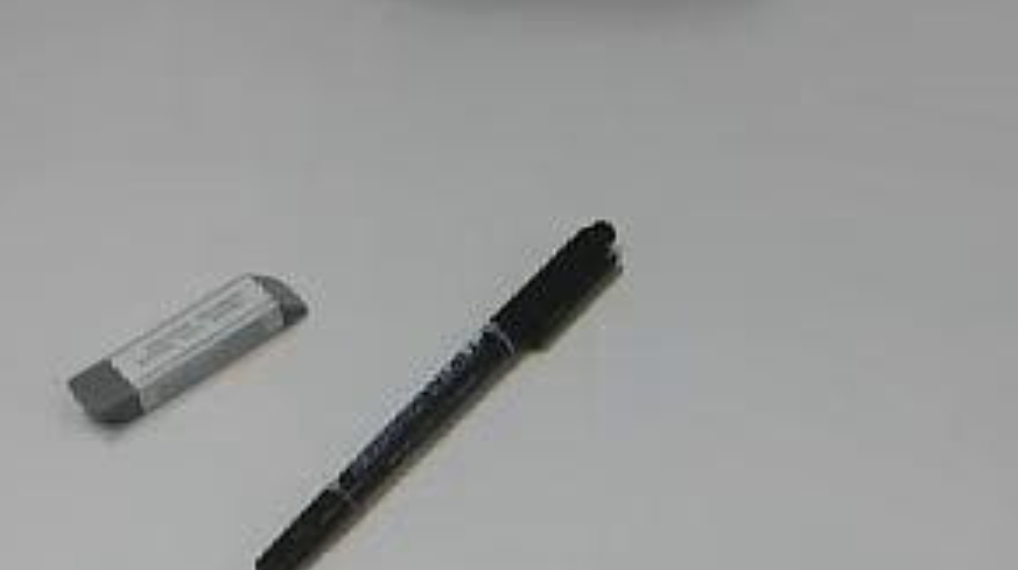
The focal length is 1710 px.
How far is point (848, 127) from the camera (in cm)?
50.5
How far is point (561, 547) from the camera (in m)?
0.419
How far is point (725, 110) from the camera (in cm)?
50.9
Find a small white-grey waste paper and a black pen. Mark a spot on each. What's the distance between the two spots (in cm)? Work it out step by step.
Small white-grey waste paper: pixel (253, 305), depth ≈ 45.2 cm
Black pen: pixel (582, 267), depth ≈ 46.1 cm
Offset across the image ≈ 8.7 cm
Depth offset = 46.1 - 45.2 = 0.9 cm
Straight-line distance = √(offset across the image² + depth offset²) = √(8.7² + 0.9²) = 8.7 cm
